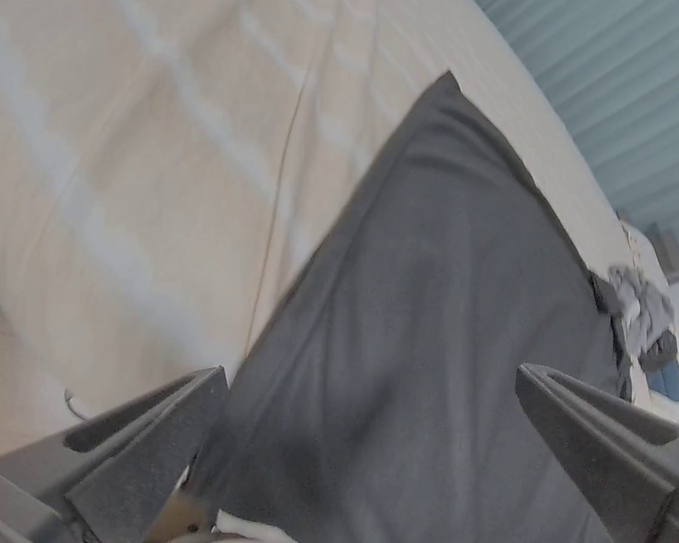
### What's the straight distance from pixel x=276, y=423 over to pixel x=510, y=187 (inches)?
14 inches

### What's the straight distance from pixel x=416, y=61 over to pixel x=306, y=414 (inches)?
14 inches

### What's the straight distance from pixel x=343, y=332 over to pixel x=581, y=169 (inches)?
44 inches

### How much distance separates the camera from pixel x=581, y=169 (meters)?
0.85 meters

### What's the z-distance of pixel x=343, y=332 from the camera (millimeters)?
154 millimeters

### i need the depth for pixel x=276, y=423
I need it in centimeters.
13 centimeters

